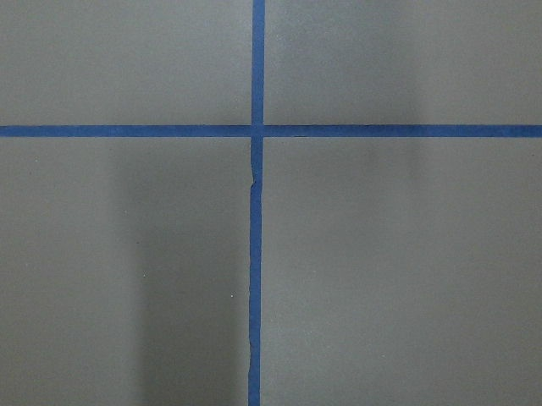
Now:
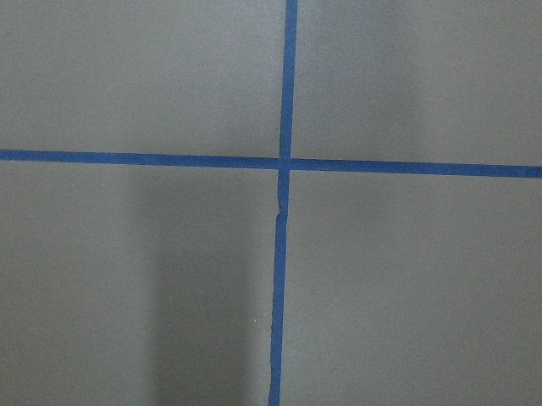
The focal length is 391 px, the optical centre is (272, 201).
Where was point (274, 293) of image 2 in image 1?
[251, 266]
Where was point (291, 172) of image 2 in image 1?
[265, 139]
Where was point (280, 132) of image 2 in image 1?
[252, 97]
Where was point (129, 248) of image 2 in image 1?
[98, 224]
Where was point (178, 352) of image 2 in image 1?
[153, 331]
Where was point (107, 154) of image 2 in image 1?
[71, 126]
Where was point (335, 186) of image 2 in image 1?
[311, 153]
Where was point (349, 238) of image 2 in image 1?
[327, 207]
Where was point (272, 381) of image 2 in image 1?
[251, 358]
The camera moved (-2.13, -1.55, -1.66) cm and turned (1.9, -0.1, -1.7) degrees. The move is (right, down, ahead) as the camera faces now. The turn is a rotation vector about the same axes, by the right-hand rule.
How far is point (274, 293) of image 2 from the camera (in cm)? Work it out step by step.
Same point in image 1: (251, 266)
Lens distortion: small
Corrected for the turn = (251, 266) rotated by (-1.9, 0.1, 1.7) degrees = (249, 279)
Shift in x = 249 − 274 = -25 px
Pixels from centre = 249 − 272 = -23 px
Depth = (focal length × move right − pixels from centre × move ahead) ÷ shift = (391 × (-2.13) − (-23) × (-1.66)) ÷ (-25) = (-832.83 − 38.18) ÷ (-25) = -871.01 ÷ (-25) = 34.8 cm
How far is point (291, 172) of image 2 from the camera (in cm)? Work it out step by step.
Same point in image 1: (265, 139)
Lens distortion: small
Corrected for the turn = (265, 139) rotated by (-1.9, 0.1, 1.7) degrees = (267, 152)
Shift in x = 267 − 291 = -24 px
Pixels from centre = 267 − 272 = -5 px
Depth = (focal length × move right − pixels from centre × move ahead) ÷ shift = (391 × (-2.13) − (-5) × (-1.66)) ÷ (-24) = (-832.83 − 8.3) ÷ (-24) = -841.13 ÷ (-24) = 35.0 cm
